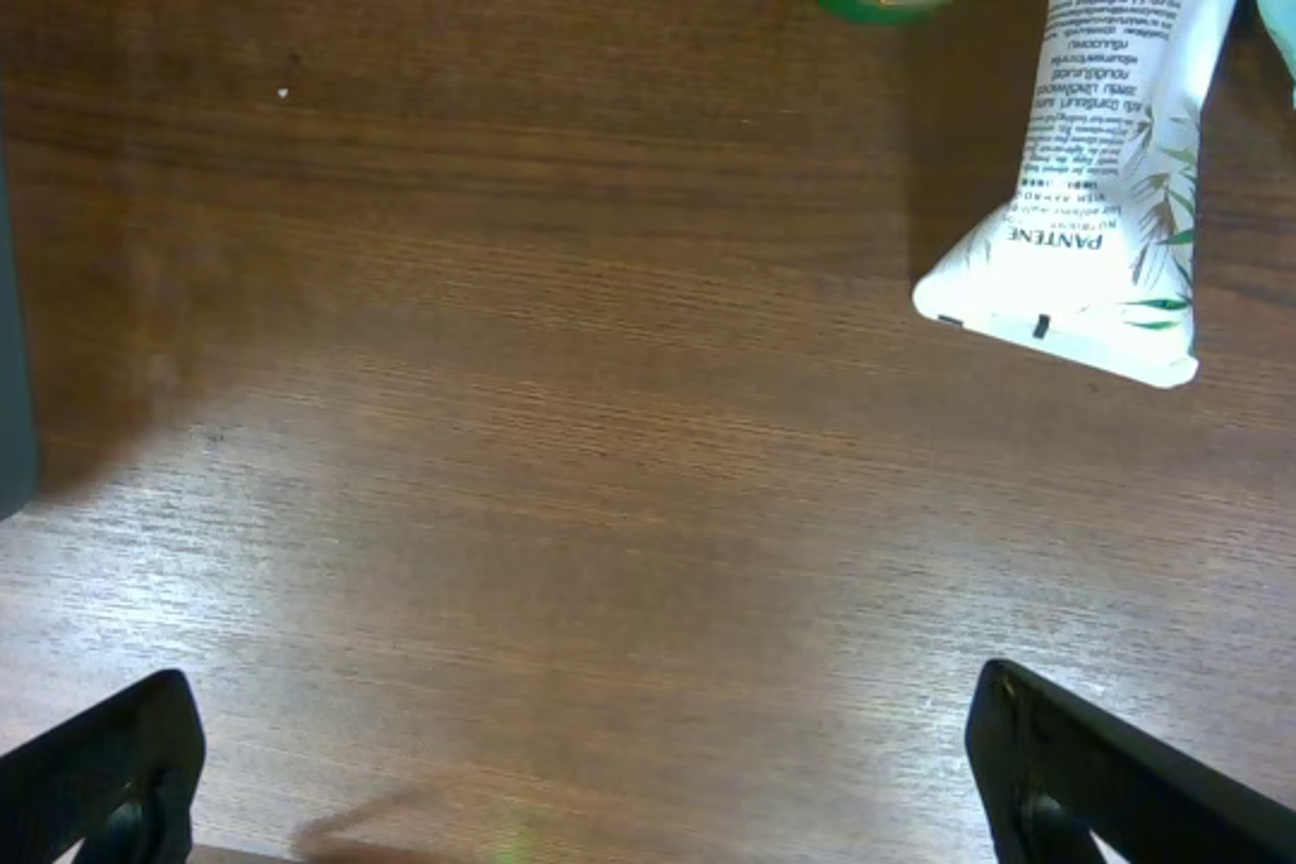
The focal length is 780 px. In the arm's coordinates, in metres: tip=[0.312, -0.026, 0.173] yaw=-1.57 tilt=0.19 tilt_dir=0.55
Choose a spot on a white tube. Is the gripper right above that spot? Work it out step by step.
White tube: at (1064, 277)
Spot straight below the gripper: (640, 378)
Offset right in the image ≈ 0.113 m
Offset up in the image ≈ 0.042 m
Image right, in the arm's axes = (cos(yaw), sin(yaw)) = (cos(-1.57), sin(-1.57)) = (0.001, -1.000)
Image up, in the arm's axes = (-sin(yaw), cos(yaw)) = (1.000, 0.001)
Move = offset right · image right + offset up · image up = 0.113 · (0.001, -1.000) + 0.042 · (1.000, 0.001) = (0.042, -0.113) m
New position = tip + move = (0.312, -0.026) + (0.042, -0.113) = (0.354, -0.139) m
Length of the move = √(0.042² + (-0.113)²) = 0.121 m
Lined up (within 0.02 m)? 0.121 ≥ 0.02, so no
